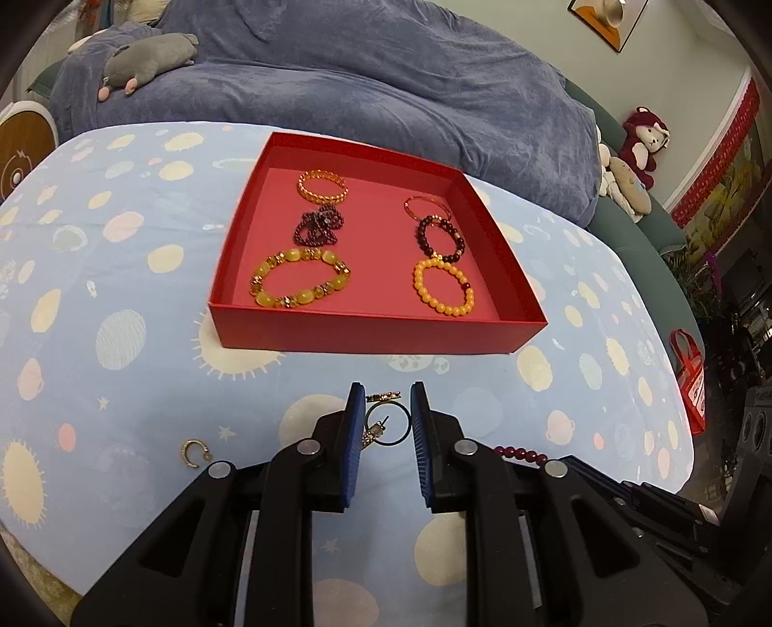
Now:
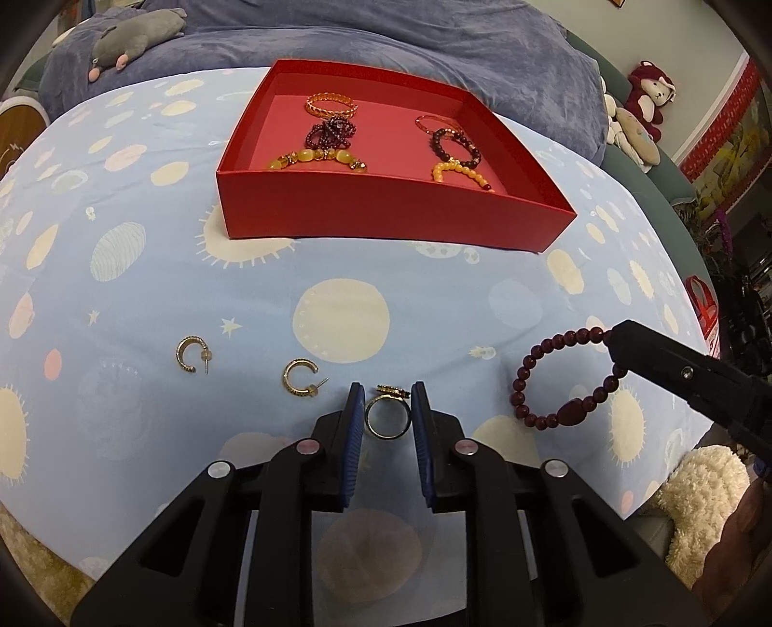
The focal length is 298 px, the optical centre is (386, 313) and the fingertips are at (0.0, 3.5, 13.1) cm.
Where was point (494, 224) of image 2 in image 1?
[466, 339]
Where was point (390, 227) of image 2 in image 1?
[367, 346]
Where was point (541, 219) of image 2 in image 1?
[513, 330]
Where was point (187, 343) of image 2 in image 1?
[190, 444]
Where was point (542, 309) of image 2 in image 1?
[503, 414]
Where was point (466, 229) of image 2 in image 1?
[439, 344]
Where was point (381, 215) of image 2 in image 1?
[359, 340]
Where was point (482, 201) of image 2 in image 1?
[454, 328]
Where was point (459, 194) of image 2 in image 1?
[431, 325]
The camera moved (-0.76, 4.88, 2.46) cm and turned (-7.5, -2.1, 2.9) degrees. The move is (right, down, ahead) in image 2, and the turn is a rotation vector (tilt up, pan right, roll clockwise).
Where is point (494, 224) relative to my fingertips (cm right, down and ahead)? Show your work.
Same point in image 1: (466, 339)
Lens distortion: too large to triangulate
Estimated depth: about 18.6 cm
Right of the camera: about 7.3 cm
Down from the camera: about -6.0 cm
From the fingertips = (right, down, depth) - fingertips = (7.3, -6.0, 18.6) - (0.0, 3.5, 13.1) = (7.3, -9.5, 5.5) cm
Would the fingertips close on that exact spot? no
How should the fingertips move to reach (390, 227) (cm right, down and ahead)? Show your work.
Same point in image 1: (367, 346)
Lens distortion: small
With the camera's turn undone = (367, 346) rotated by (7.5, 2.1, -2.9) degrees = (379, 307)
Disparity in y = 307 - 227 = 80 px
Pixels from centre = 307 - 313 = -6 px
Depth = (focal length * move down - pixels from centre * move ahead) / disparity = (298 * 4.88 - (-6) * 2.46) / 80 = (1454.24 - (-14.76)) / 80 = 1469 / 80 = 18.4 cm
Right of the camera: about 0.2 cm
Down from the camera: about -5.5 cm
From the fingertips = (right, down, depth) - fingertips = (0.2, -5.5, 18.4) - (0.0, 3.5, 13.1) = (0.2, -9.0, 5.3) cm
Would the fingertips close on that exact spot? no
